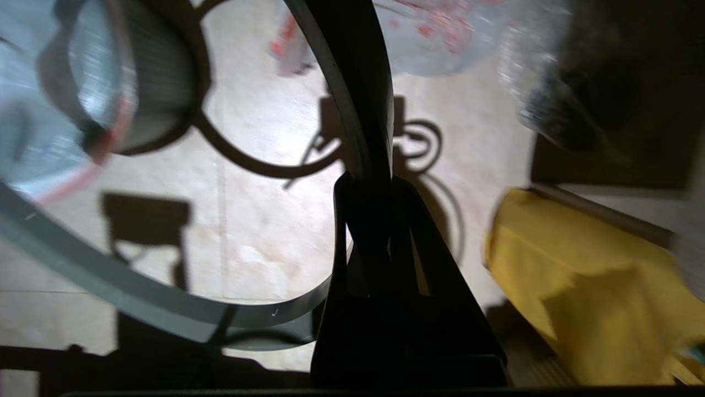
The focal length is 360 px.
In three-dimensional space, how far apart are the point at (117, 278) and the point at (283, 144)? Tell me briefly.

Roughly 40.0 cm in a straight line.

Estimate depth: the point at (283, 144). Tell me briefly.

Estimated at 58.0 cm.

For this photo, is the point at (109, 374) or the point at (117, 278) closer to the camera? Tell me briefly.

Closer: the point at (117, 278)

